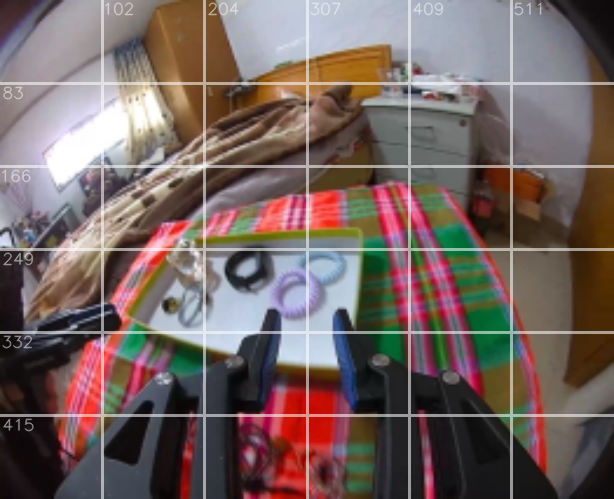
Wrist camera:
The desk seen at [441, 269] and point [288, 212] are 23.2cm apart.
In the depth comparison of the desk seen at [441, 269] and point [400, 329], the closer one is point [400, 329].
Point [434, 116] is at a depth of 57.0cm.
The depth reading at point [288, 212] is 35.6cm.
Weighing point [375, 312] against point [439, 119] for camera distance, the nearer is point [375, 312].
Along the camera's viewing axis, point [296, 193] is 70.7cm out.
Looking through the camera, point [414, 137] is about 66.8cm away.
